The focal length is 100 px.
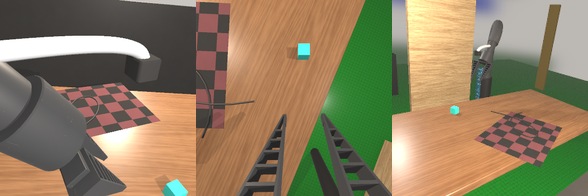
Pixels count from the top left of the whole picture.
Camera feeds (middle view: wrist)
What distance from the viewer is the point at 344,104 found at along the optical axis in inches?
38.92

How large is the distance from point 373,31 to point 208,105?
4.906 ft

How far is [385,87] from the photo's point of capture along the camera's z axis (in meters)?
0.993

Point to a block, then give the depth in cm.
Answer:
[303, 51], 24.4 cm

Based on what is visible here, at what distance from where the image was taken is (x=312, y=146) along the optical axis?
97.5 centimetres

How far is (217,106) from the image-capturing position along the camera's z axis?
0.269 meters

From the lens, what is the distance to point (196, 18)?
0.908 feet

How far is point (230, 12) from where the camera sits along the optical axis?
10.95 inches

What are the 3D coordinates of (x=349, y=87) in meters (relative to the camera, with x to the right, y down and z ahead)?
(0.584, -0.100, 0.994)

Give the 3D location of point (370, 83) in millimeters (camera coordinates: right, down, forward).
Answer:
(804, -151, 995)

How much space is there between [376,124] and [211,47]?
4.454 ft

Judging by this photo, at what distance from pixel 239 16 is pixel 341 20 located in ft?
0.957

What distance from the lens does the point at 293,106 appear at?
0.882 ft

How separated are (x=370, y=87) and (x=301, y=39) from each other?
3.471 ft

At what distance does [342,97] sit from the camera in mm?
991
